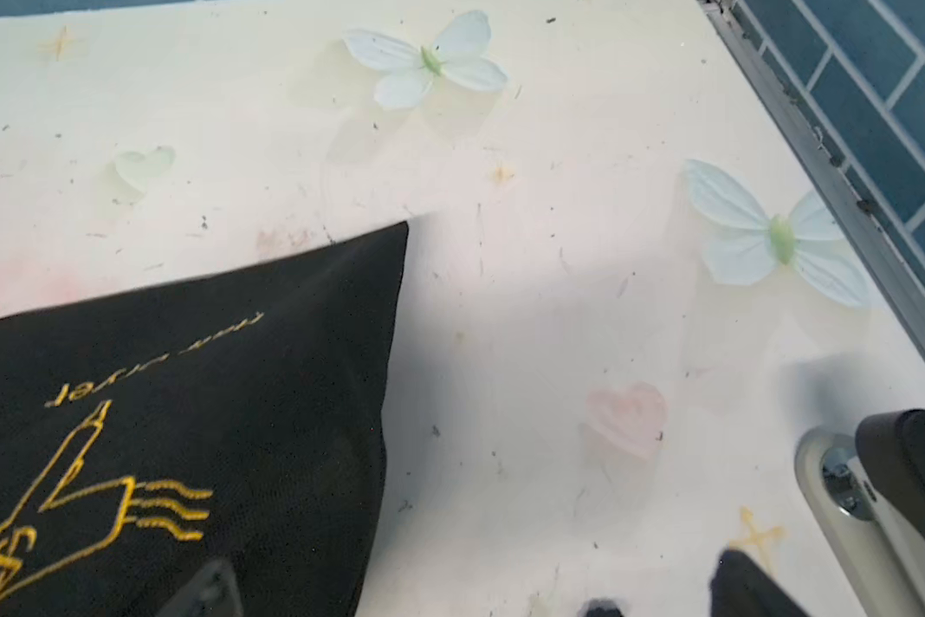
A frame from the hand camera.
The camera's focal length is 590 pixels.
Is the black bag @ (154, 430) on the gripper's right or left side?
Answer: Left.
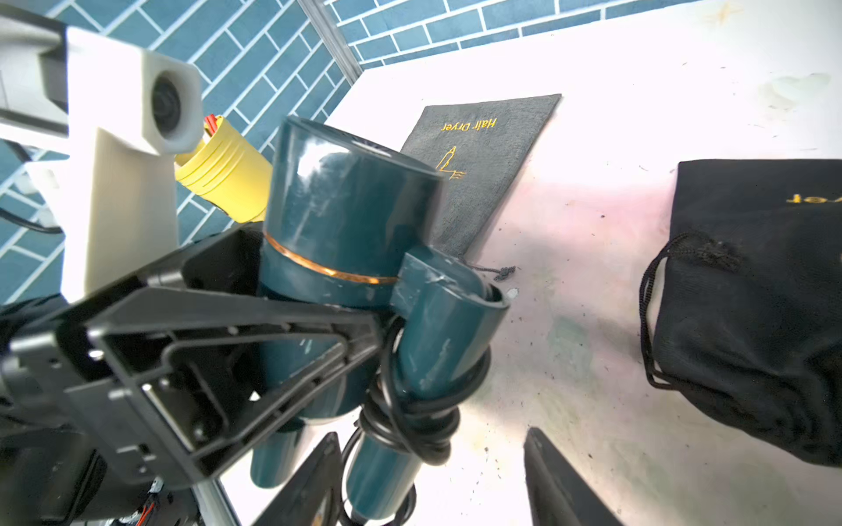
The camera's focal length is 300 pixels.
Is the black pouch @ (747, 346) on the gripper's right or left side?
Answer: Right.
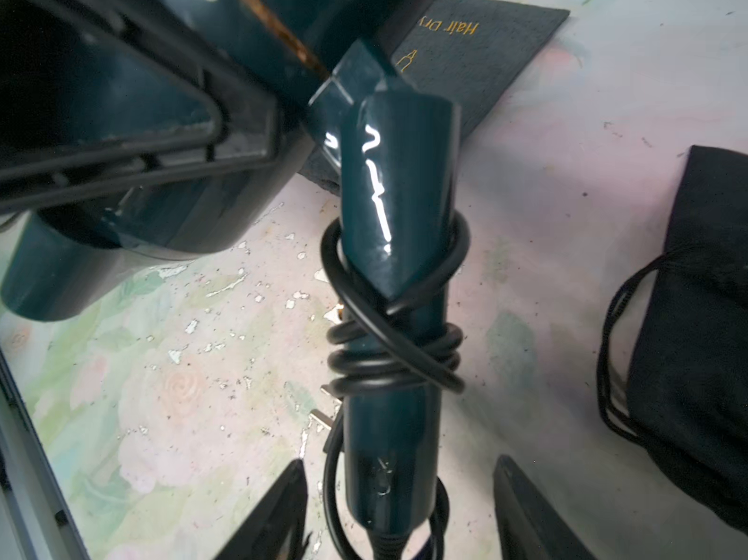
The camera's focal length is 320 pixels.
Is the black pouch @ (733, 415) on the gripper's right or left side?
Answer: Right.
